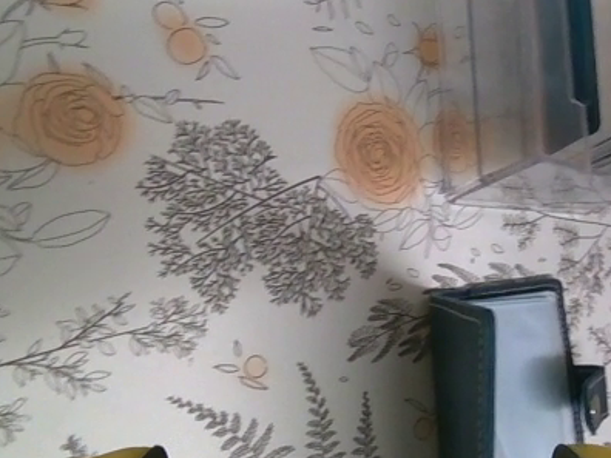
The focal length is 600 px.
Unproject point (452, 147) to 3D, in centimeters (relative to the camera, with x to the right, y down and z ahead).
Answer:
(6.0, -3.3, 24.4)

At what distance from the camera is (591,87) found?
20.2 centimetres

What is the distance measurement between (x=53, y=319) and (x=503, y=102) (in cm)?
17.6

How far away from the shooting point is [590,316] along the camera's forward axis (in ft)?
0.91

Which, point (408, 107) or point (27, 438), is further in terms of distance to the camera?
point (408, 107)

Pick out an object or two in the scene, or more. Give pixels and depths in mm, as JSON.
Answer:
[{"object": "box", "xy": [500, 54], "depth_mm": 235}, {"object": "holder", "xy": [508, 455], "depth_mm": 238}]

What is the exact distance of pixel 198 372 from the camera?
18.1 cm

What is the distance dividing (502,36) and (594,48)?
0.04 metres

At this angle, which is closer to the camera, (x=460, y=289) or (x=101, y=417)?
(x=101, y=417)

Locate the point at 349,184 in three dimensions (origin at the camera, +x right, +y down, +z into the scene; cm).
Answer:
(1.6, -1.6, 21.6)

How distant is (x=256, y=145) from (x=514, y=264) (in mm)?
126

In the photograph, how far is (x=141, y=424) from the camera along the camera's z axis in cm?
17.1

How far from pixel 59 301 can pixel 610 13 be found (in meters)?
0.20

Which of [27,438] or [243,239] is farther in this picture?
[243,239]

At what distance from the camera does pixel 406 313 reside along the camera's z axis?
8.72 inches

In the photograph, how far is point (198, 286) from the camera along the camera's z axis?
184 mm

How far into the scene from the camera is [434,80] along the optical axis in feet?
0.80

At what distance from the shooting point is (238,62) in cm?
20.0
